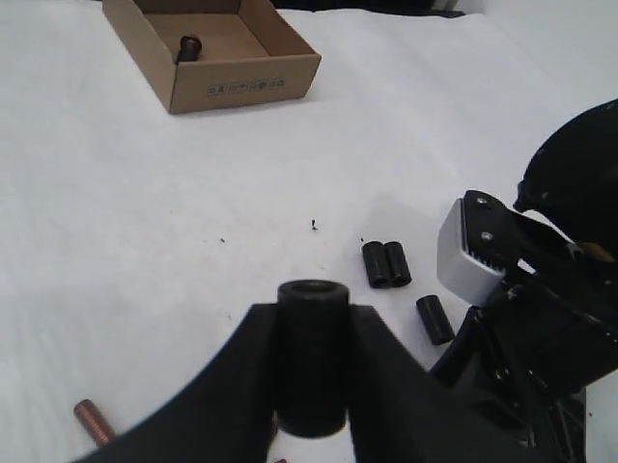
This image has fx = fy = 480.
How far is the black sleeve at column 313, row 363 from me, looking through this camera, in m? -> Its depth is about 0.106 m.
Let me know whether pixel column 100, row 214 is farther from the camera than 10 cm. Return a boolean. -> True
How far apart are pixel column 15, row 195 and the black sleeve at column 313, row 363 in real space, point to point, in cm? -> About 27.3 cm apart.
